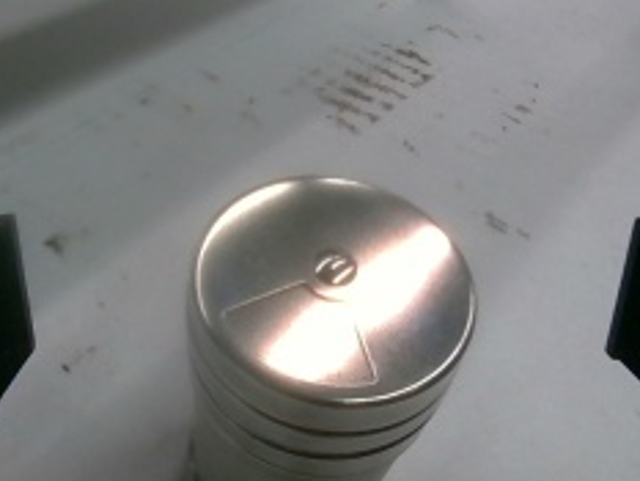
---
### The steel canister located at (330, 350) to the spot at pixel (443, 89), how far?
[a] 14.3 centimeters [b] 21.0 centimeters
b

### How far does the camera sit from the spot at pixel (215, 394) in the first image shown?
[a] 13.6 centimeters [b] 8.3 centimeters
b

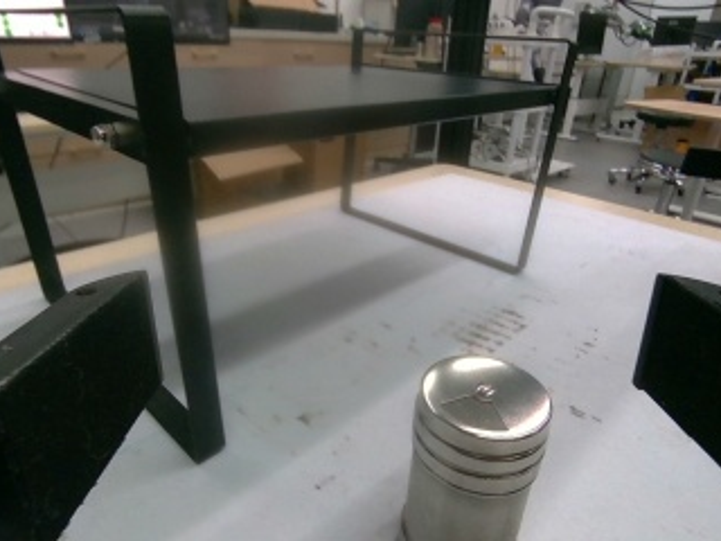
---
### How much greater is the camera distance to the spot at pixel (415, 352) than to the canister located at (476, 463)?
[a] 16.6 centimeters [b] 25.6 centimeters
a

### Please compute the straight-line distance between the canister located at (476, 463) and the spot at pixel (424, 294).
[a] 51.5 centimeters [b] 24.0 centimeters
b

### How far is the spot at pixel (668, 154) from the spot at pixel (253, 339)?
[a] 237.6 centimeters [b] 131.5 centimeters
a

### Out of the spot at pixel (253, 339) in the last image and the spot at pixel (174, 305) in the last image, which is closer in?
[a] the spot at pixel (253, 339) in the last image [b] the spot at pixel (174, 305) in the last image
b

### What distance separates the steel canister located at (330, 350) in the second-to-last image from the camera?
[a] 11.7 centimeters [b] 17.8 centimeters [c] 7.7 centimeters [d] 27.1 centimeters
c

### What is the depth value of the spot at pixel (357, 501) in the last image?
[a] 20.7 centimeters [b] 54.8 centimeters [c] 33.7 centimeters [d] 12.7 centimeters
a

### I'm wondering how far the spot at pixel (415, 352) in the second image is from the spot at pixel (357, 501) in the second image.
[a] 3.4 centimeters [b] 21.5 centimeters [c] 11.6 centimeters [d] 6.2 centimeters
c

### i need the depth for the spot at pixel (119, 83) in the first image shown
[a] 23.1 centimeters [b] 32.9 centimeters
a

